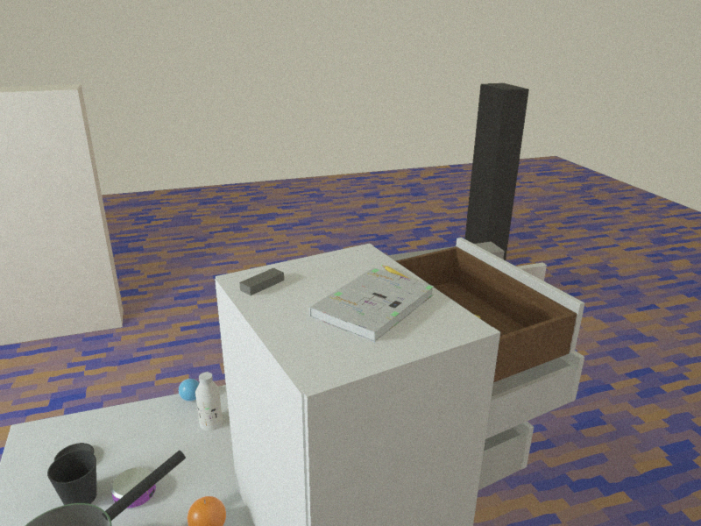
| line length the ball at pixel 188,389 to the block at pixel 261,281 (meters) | 0.6 |
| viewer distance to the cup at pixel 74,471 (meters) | 1.2 |
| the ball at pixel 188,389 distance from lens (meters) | 1.4 |
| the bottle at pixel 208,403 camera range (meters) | 1.3 |
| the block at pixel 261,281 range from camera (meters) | 1.0 |
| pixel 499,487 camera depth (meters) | 2.1 |
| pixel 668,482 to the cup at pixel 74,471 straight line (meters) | 2.0 |
